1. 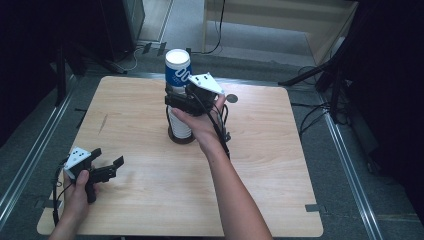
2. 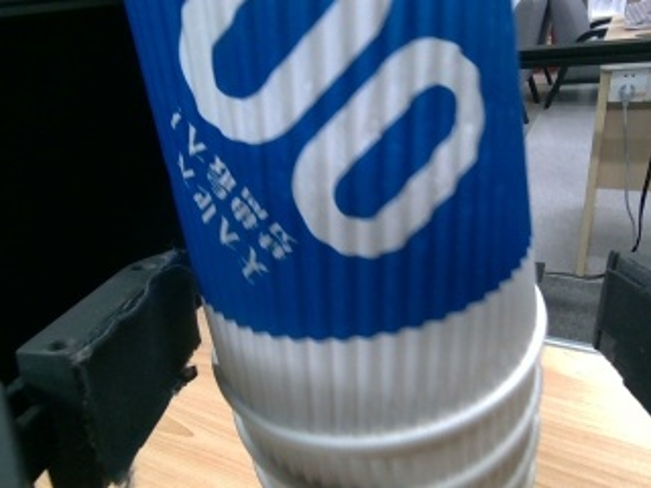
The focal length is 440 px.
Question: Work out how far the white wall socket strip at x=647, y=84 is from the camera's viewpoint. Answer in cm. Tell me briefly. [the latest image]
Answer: Roughly 107.3 centimetres from the viewpoint.

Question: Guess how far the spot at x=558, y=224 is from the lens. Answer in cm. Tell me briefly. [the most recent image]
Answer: About 177.8 centimetres from the camera.

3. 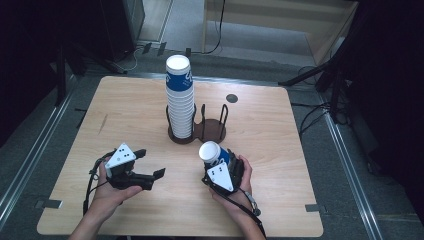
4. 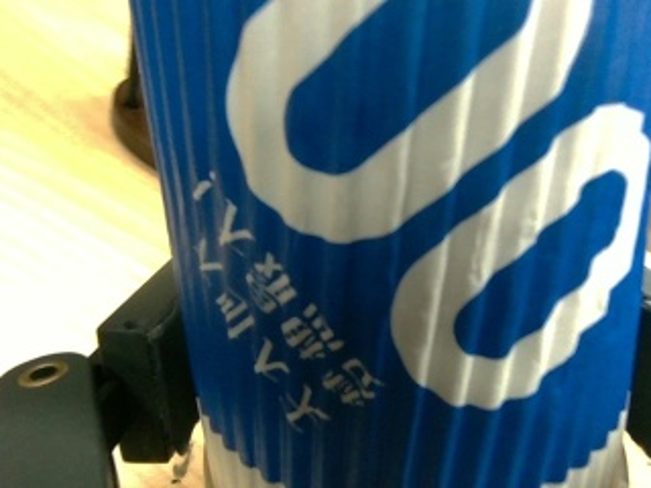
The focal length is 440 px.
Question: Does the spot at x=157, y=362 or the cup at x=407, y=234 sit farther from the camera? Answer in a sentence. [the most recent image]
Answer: It would be the spot at x=157, y=362.

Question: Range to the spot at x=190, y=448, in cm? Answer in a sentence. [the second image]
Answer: It's roughly 37.6 centimetres from the lens.

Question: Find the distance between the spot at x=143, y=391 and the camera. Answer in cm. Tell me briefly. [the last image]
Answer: Somewhere near 6.9 centimetres.

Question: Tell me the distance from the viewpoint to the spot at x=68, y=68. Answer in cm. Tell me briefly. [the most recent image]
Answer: Looks like 25.0 centimetres.

